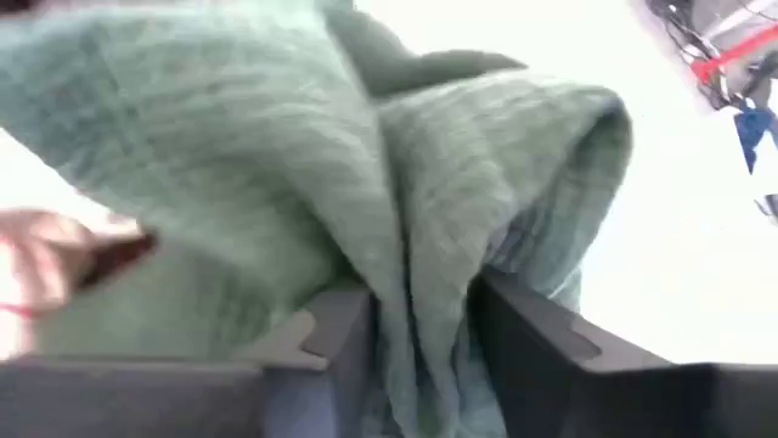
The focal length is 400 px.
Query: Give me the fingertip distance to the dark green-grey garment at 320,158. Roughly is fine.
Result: about 46 mm
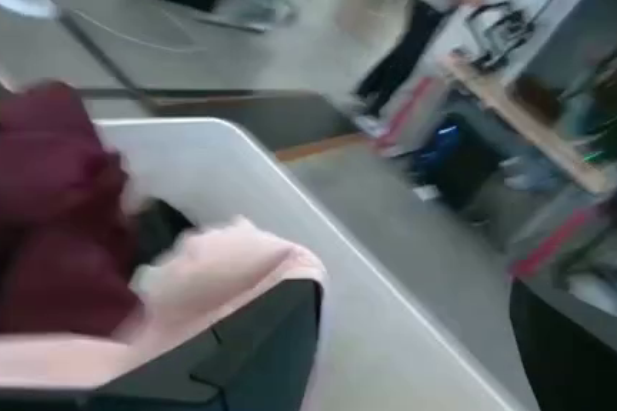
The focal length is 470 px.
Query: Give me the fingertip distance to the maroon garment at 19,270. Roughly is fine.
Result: about 236 mm
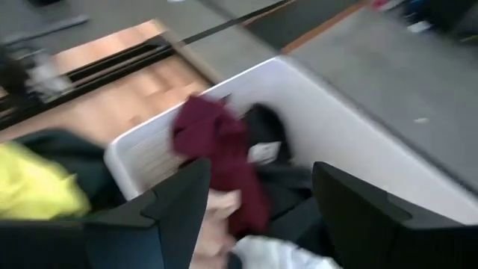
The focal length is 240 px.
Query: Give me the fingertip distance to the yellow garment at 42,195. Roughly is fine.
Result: about 318 mm
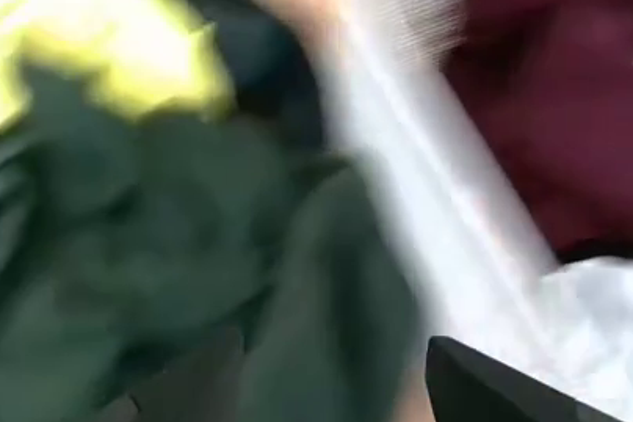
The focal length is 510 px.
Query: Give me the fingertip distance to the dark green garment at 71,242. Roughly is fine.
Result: about 194 mm
